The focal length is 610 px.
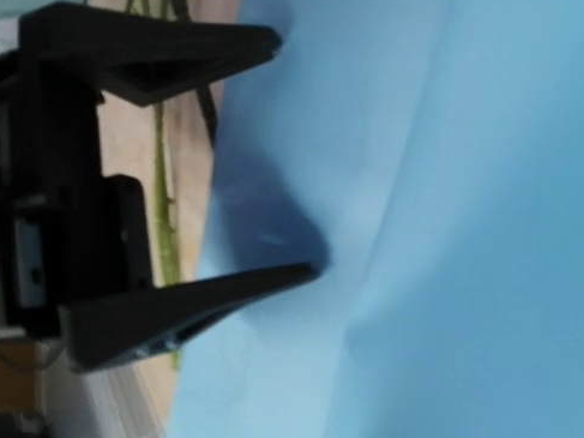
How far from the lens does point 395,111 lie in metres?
0.170

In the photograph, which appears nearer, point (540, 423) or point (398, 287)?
point (540, 423)

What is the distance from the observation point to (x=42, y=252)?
20.1cm

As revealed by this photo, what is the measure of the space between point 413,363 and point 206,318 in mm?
83

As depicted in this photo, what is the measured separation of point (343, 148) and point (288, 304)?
0.065m

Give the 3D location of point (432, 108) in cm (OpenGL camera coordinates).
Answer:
(3.7, 2.9, -15.7)

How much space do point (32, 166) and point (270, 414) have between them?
0.130m

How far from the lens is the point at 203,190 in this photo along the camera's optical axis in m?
0.307

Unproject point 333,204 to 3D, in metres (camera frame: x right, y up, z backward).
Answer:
(0.013, 0.005, -0.196)

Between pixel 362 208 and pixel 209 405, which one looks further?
pixel 209 405

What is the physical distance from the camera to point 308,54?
0.208m

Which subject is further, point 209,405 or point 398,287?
point 209,405

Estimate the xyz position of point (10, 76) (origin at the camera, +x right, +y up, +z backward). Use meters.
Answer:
(-0.099, 0.049, -0.199)

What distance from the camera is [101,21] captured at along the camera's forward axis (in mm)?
193

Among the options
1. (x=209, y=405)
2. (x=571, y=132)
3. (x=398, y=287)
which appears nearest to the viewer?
(x=571, y=132)

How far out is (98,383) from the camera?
52.9 cm

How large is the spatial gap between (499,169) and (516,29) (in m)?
0.033

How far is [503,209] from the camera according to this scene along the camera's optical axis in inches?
5.39

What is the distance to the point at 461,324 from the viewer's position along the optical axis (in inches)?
5.84

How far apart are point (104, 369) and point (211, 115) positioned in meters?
0.134

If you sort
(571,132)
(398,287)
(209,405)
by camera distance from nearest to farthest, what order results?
1. (571,132)
2. (398,287)
3. (209,405)

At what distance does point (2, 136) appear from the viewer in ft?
0.638

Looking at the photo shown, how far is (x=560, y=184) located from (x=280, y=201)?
120mm
